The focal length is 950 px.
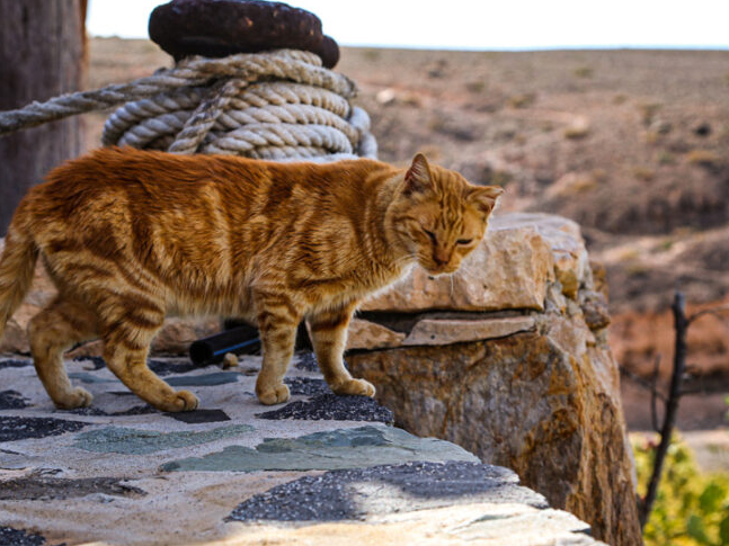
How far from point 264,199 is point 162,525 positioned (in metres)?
1.11

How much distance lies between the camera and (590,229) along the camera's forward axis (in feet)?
56.2

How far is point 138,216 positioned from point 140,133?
982mm

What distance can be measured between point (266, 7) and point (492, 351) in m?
1.40

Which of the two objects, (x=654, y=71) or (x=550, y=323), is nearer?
(x=550, y=323)

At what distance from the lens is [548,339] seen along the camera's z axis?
307 centimetres

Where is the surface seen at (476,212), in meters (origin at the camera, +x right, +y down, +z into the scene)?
(0.31, -0.17, 2.62)

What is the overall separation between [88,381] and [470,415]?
1.20m

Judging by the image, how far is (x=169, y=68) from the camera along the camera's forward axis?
340 centimetres

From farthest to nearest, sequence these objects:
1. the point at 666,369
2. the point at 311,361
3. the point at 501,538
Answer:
the point at 666,369 → the point at 311,361 → the point at 501,538

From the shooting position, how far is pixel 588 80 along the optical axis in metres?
26.4

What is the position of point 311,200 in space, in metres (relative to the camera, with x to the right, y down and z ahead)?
(-0.14, -0.20, 2.57)

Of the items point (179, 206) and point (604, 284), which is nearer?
point (179, 206)

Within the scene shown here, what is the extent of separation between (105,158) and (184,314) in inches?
18.1

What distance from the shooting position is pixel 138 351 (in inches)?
96.2

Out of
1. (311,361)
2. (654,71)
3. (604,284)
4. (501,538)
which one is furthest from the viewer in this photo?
(654,71)

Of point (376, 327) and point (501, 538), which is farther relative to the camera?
point (376, 327)

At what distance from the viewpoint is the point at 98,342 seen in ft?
11.0

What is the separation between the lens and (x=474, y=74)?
87.8 feet

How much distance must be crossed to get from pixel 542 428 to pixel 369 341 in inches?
24.9

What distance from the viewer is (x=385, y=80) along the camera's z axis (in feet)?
82.1

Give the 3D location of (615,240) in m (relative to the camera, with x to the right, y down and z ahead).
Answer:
(4.47, -0.58, 16.67)

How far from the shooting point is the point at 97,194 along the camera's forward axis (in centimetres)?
239
